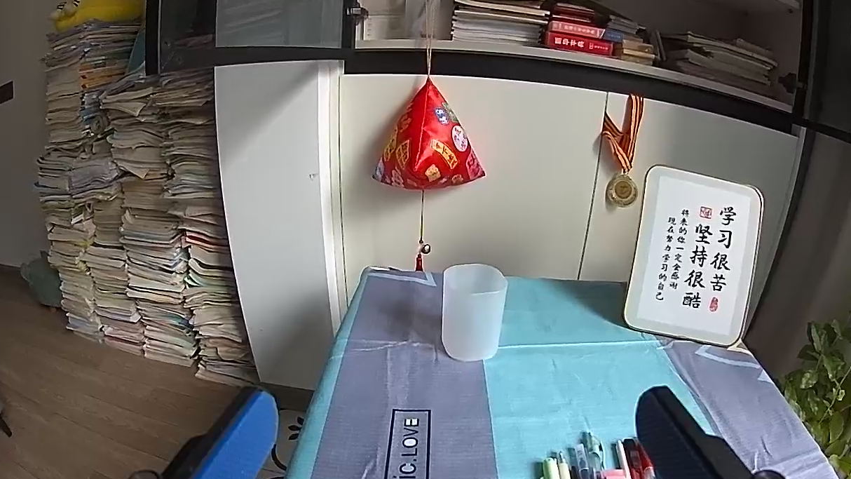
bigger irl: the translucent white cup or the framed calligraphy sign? The framed calligraphy sign.
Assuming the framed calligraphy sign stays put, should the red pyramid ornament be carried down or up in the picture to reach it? Down.
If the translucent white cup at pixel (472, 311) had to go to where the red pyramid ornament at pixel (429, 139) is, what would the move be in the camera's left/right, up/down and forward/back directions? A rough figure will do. Left by 7cm, up by 26cm, forward by 20cm.
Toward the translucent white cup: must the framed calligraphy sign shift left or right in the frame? Left.
